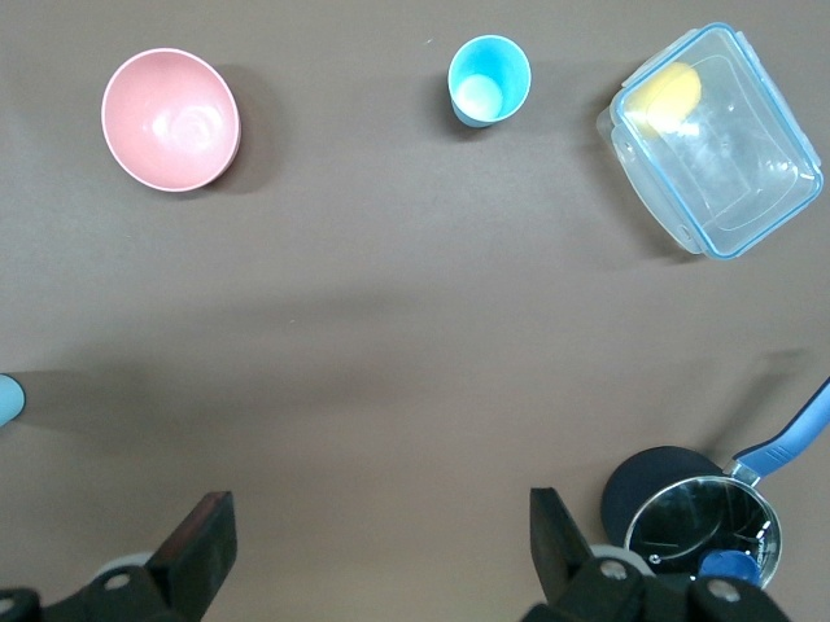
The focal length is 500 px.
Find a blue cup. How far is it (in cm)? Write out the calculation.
Location: (488, 78)
Endpoints: (479, 36), (500, 121)
Size in the image = √((500 − 479)² + (121 − 36)²) = 88 px
Physical size ≈ 8.4 cm
Distance = focal length × physical size ÷ size in the image = 500 × 8.4 ÷ 88 = 47.7 cm
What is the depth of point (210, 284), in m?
0.57
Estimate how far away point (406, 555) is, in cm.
62.9
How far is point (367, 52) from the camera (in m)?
0.52
